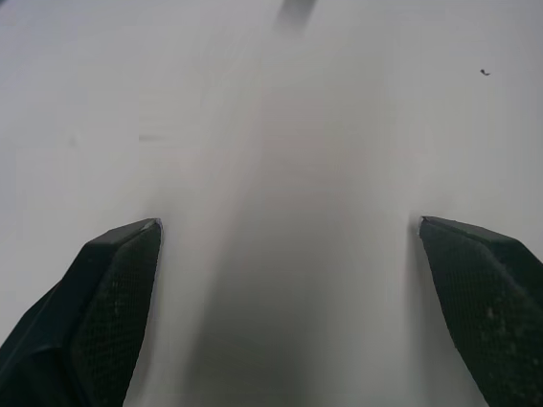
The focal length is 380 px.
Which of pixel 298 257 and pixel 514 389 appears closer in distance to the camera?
pixel 514 389

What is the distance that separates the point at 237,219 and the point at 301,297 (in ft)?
0.090

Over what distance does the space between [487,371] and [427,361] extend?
20mm

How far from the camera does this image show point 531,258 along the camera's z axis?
2.79 inches

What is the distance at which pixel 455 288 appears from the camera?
0.270 feet

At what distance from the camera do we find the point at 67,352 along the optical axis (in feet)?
0.185

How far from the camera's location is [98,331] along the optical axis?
2.51 inches

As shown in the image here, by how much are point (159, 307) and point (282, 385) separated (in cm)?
3.6

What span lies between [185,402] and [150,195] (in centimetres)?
5.6

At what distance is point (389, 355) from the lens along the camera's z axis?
9.2cm

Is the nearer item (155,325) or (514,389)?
(514,389)

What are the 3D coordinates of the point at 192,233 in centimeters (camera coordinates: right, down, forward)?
(-2.2, 0.8, 10.5)

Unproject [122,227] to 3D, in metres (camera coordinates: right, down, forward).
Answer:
(-0.035, 0.006, 0.089)

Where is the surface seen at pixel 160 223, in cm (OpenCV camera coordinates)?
(-3.1, 0.6, 10.5)

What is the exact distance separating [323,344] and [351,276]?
1.9 cm

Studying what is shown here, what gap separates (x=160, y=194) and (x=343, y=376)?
69 mm

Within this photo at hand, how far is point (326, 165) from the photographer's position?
0.112 metres

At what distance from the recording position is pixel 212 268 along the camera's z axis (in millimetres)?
101

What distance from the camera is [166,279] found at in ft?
0.330

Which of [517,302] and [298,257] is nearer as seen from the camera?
[517,302]

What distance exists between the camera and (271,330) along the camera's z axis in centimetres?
9.4
